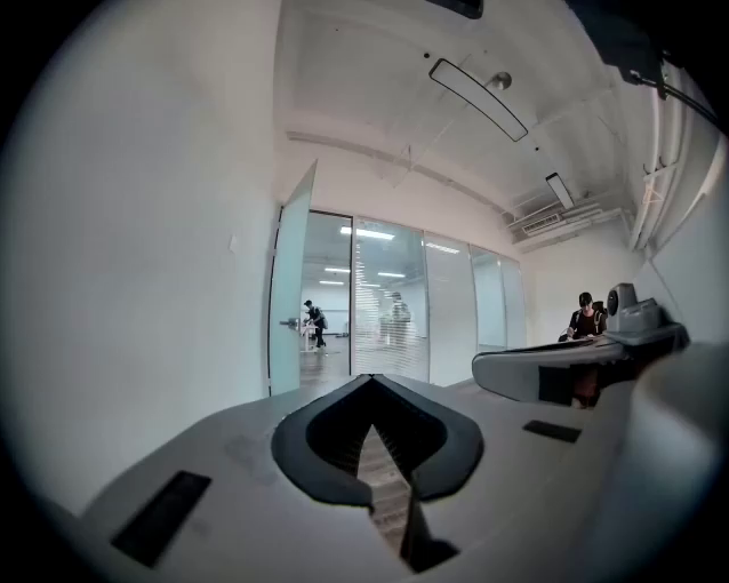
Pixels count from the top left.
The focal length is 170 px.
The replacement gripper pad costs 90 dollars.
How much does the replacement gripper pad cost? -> The replacement gripper pad costs 90 dollars.
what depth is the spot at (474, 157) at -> 202 centimeters
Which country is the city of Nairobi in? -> Kenya
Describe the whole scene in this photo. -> A wide, round-edged view shows a white room with a glass partition and an open door leading to another room. Grey and black gripper parts fill the foreground, and another grey device sits on the right. One person in dark clothes is on the right, and another dark-clothed person is visible through the doorway.
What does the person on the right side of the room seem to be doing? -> They seem to be looking down at something near their hands, though the exact task isn't clear.
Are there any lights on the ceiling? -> Yes, there are.
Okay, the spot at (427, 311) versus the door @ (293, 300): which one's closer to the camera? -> the door @ (293, 300)
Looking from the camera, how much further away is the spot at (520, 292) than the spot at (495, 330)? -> 51 centimeters
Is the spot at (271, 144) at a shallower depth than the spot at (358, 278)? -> yep
